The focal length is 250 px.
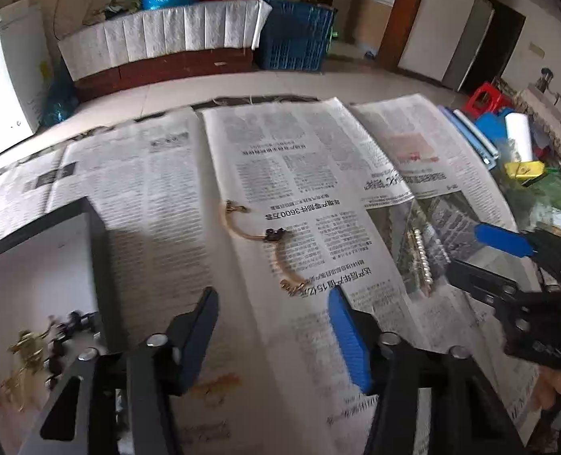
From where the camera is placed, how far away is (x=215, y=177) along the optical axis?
21.5 centimetres

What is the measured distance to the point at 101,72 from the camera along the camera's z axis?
3.088 ft

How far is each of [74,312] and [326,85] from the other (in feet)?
5.429

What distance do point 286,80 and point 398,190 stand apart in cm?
138.7

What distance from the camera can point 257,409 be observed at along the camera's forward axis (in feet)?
0.398

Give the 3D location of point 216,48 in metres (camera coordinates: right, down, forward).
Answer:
(-0.351, -1.024, 1.108)

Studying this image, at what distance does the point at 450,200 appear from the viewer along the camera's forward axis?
0.255 m

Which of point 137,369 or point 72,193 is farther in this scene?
point 72,193

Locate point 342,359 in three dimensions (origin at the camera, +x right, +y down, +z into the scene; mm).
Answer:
(42, 88, 146)

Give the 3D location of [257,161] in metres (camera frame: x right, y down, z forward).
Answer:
(-0.022, -0.064, 0.234)

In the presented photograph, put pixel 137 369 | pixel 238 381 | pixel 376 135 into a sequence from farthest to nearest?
1. pixel 376 135
2. pixel 238 381
3. pixel 137 369

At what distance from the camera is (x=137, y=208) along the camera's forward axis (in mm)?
186

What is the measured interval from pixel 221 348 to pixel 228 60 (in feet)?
4.997

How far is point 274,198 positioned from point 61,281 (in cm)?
19.6

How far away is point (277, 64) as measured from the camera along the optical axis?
1.349m

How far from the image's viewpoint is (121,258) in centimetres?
16.1

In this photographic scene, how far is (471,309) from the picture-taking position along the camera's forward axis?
17.4 cm

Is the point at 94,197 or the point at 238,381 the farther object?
the point at 94,197

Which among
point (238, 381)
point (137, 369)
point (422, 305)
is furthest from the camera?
point (422, 305)

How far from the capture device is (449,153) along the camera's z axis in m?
0.296

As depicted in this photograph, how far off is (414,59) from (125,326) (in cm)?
282.7

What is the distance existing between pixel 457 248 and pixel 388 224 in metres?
0.091

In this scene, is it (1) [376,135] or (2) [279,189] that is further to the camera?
(1) [376,135]
